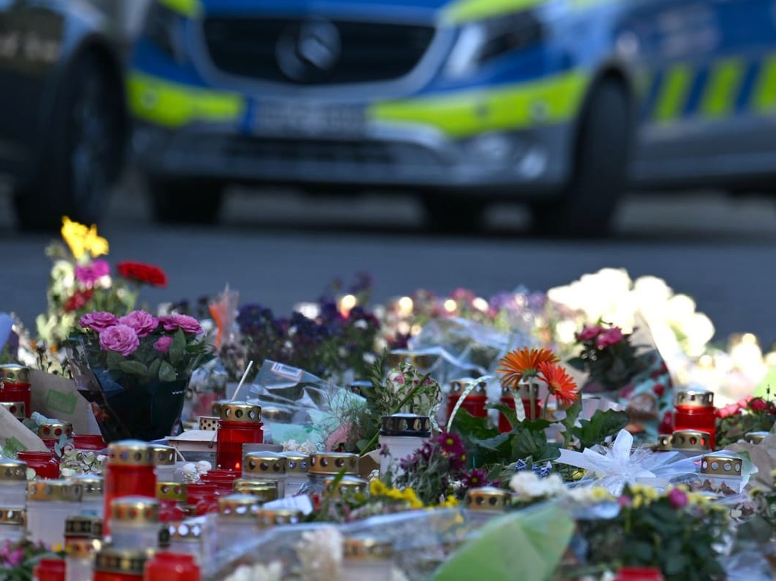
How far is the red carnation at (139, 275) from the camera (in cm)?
1139.8
